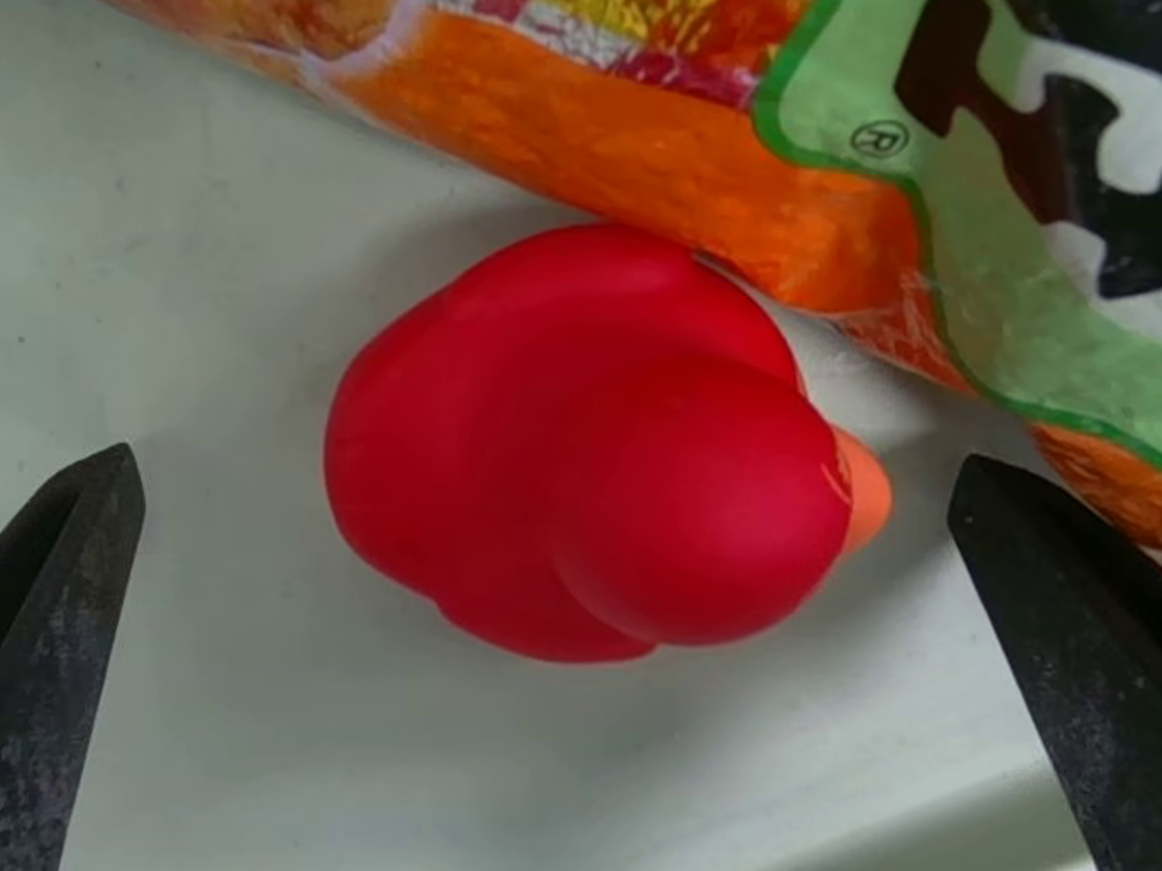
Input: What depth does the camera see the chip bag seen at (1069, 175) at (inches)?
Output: The distance between the lens and the chip bag seen at (1069, 175) is 2.7 inches.
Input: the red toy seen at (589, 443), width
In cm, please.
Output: From the image, the width of the red toy seen at (589, 443) is estimated at 4.4 centimeters.
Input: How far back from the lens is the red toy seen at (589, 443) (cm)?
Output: The distance between the lens and the red toy seen at (589, 443) is 9.6 centimeters.
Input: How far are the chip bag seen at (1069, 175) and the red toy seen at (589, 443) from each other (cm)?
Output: The actual distance between the chip bag seen at (1069, 175) and the red toy seen at (589, 443) is close to 4.1 centimeters.
